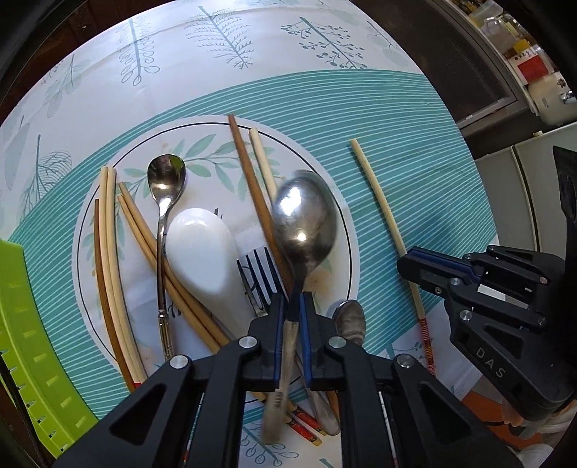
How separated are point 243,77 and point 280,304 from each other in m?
0.17

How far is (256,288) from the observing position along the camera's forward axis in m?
0.13

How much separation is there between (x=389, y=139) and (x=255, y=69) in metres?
0.13

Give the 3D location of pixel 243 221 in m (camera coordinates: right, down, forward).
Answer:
(-0.026, -0.014, 0.132)

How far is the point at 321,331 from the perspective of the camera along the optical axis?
0.09 meters

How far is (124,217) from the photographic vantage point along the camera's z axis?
11.5 centimetres

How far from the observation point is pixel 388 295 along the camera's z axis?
15.2cm

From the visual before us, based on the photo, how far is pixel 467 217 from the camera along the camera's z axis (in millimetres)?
180

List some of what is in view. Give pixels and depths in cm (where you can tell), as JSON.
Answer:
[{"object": "fork", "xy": [257, 274], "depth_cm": 13.2}, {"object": "small metal spoon", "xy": [166, 180], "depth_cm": 11.7}, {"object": "green basket", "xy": [32, 331]}, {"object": "white ceramic spoon", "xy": [201, 248], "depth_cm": 11.1}, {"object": "large metal spoon", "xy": [305, 220], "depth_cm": 11.8}]

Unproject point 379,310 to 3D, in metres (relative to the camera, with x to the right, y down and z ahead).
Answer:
(0.068, 0.049, 0.149)

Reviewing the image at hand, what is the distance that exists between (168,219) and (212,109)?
0.08m

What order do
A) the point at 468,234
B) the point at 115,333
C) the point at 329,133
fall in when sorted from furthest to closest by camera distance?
the point at 468,234, the point at 329,133, the point at 115,333

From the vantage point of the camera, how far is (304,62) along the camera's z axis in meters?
0.15

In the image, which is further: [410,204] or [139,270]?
[410,204]

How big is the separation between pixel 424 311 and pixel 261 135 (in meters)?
0.19

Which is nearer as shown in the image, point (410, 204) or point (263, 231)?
point (263, 231)

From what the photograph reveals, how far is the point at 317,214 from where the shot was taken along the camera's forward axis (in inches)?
4.73

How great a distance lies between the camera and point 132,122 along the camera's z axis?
117 mm
